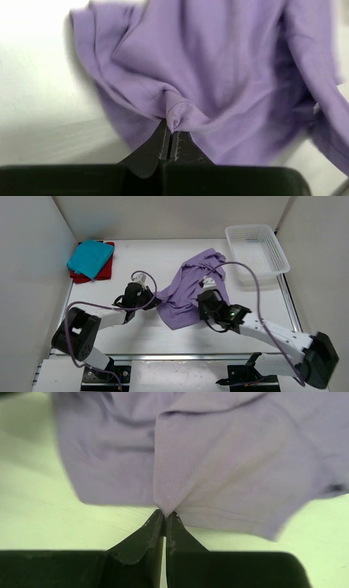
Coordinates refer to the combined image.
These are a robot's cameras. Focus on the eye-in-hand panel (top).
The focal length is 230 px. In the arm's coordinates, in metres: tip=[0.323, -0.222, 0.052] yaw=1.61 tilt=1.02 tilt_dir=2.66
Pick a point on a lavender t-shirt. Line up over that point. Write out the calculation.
Lavender t-shirt: pixel (233, 58)
Where the gripper would land: (148, 120)
Offset right in the image ≈ 0.087 m
Offset up in the image ≈ 0.054 m
Image right, in the arm's axes = (cos(yaw), sin(yaw)) = (cos(1.61), sin(1.61)) = (-0.039, 0.999)
Image up, in the arm's axes = (-sin(yaw), cos(yaw)) = (-0.999, -0.039)
Move = offset right × image right + offset up × image up = 0.087 × (-0.039, 0.999) + 0.054 × (-0.999, -0.039) = (-0.057, 0.085) m
Target = tip + move = (0.323, -0.222) + (-0.057, 0.085) = (0.266, -0.137) m
Distance to move = √((-0.057)² + 0.085²) = 0.102 m
Lined up before moving (within 0.02 m)? 0.102 ≥ 0.02, so no
